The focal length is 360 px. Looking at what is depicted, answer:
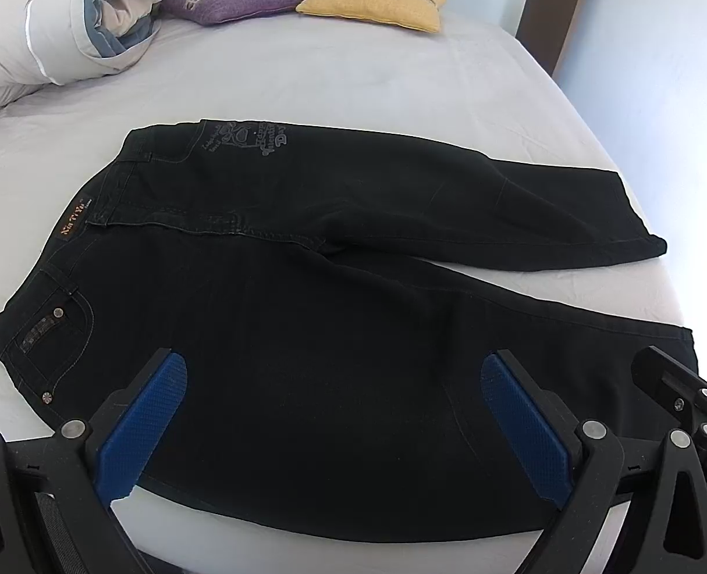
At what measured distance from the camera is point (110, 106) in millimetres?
468

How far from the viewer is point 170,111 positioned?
46.7 cm

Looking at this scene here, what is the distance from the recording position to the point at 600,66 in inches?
51.85

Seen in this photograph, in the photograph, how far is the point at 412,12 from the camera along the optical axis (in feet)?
2.71

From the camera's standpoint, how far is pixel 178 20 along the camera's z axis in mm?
783

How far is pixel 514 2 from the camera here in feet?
8.05

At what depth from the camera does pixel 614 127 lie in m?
1.27

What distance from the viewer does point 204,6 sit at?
743 millimetres

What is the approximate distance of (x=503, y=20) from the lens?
2644 millimetres
